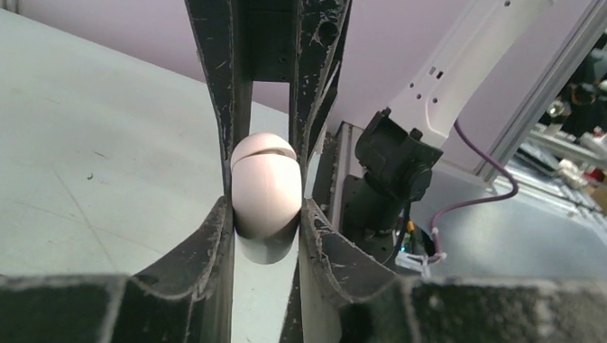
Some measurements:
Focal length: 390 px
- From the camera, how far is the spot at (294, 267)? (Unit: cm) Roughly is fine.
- Estimated at 42 cm.
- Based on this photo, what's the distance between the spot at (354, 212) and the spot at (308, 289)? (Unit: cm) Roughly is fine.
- The distance is about 42 cm.
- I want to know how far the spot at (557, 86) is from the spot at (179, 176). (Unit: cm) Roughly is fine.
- Roughly 66 cm in a straight line.
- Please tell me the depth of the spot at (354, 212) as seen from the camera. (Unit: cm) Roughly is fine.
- The camera is 50 cm from the spot at (354, 212).
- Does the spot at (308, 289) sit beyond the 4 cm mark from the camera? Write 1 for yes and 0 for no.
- 1
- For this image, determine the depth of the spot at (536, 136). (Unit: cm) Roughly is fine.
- Close to 116 cm.
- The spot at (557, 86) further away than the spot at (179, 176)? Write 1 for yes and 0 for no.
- 1
